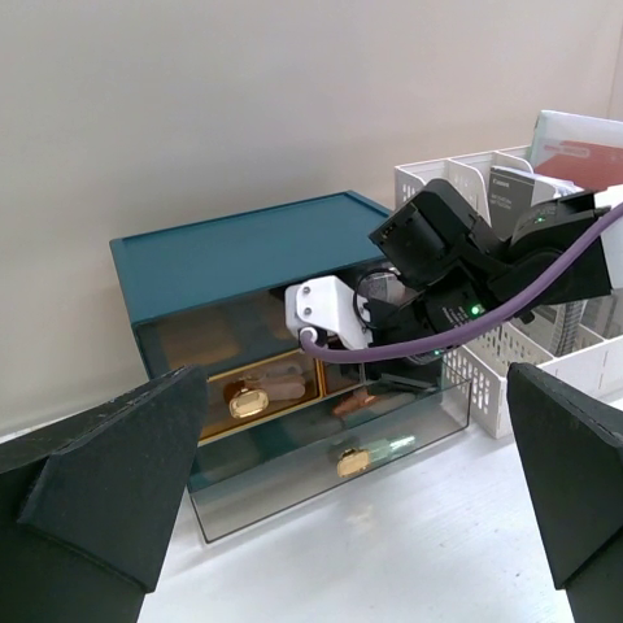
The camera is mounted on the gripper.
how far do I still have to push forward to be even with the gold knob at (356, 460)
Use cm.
Around 13.7 cm
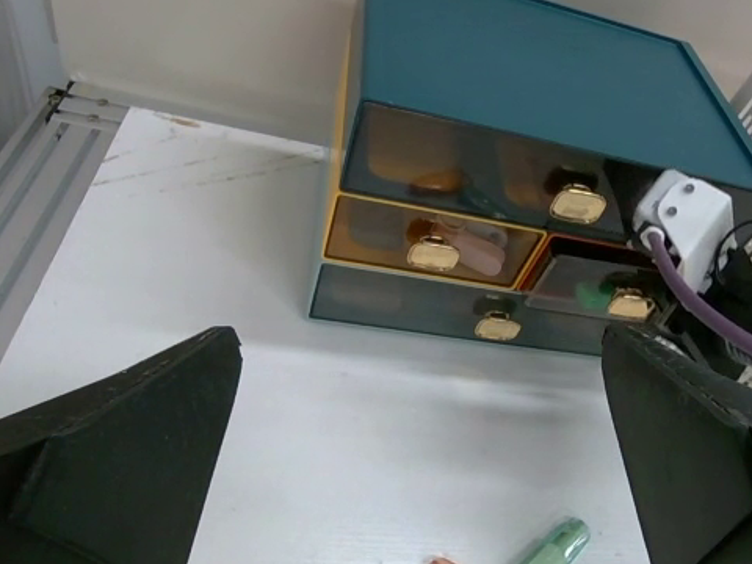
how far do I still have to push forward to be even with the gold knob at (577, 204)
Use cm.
Around 22.4 cm
